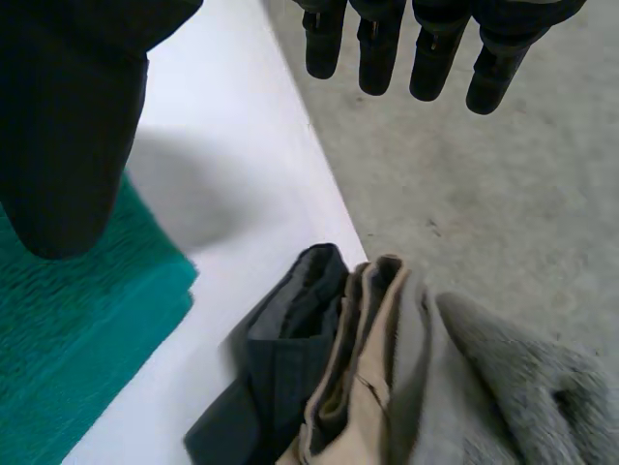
Operator: Camera-to-point at 209,340 range? Answer in a sentence.
Robot: That's 21 centimetres.
Operator: what is distance of the point at 578,21 to the camera
Tell me briefly.
Robot: Maybe 44 centimetres.
Operator: depth from camera for the point at 346,328
Tell me briefly.
Robot: 23 centimetres or so.
Operator: Which one is closer up, the point at 201,386 or the point at 247,217? Answer in a sentence.
Robot: The closer one is the point at 201,386.
Operator: Find the depth of the point at 499,148. Answer in a sentence.
Robot: It's 50 centimetres away.
Operator: Estimate how far from the lens the point at 422,405 is. Tell me briefly.
Robot: Approximately 17 centimetres.
